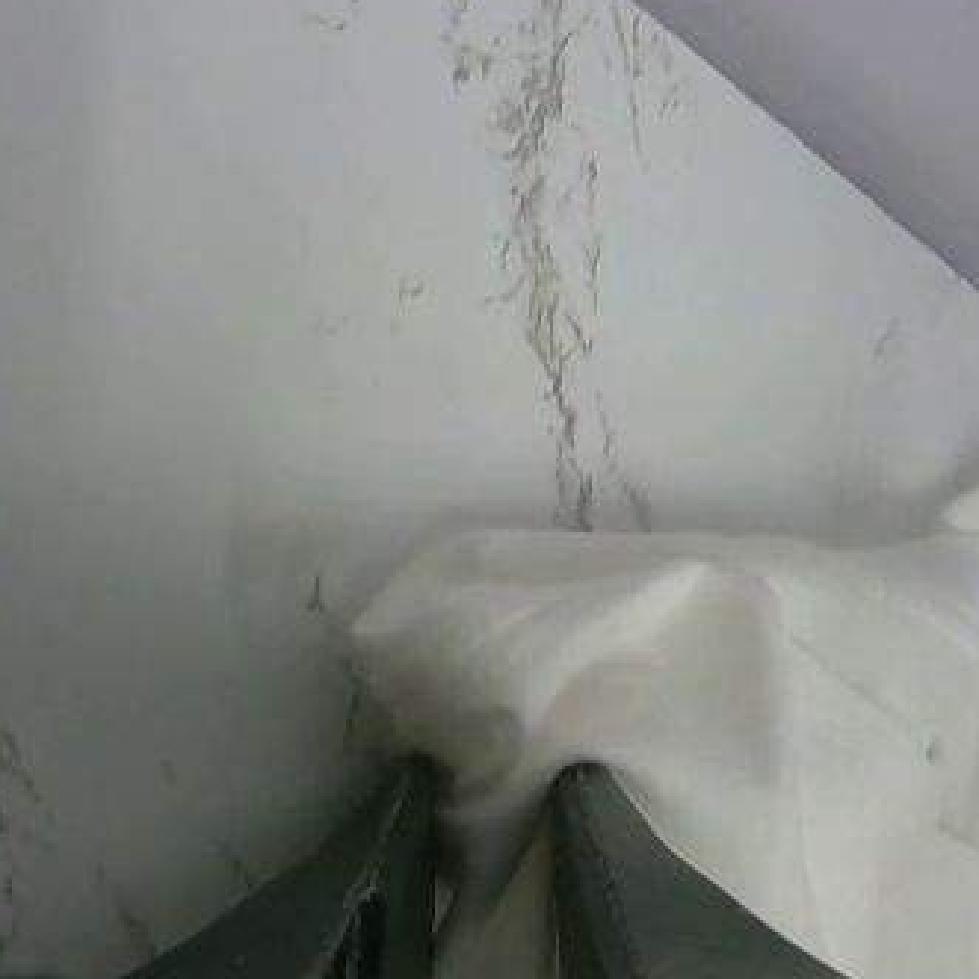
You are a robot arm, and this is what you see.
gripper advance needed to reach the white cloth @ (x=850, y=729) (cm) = 4.6
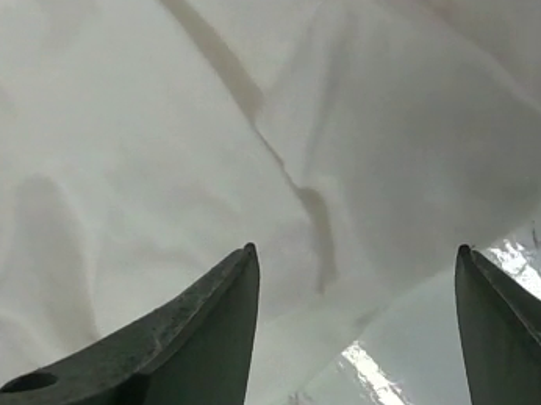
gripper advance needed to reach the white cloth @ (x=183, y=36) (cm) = 8.5
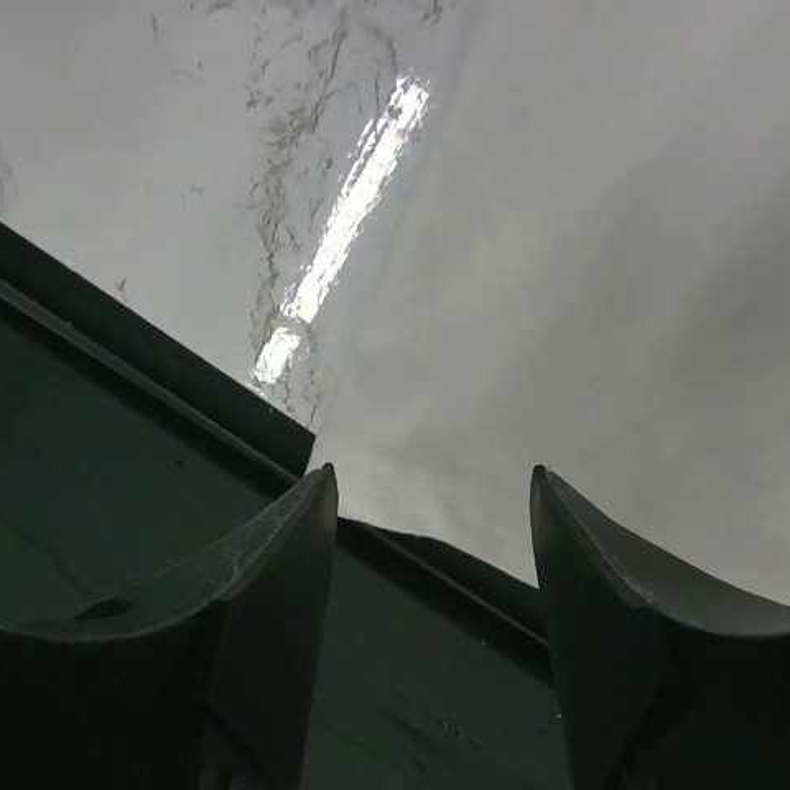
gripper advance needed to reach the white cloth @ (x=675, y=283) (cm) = 5.9
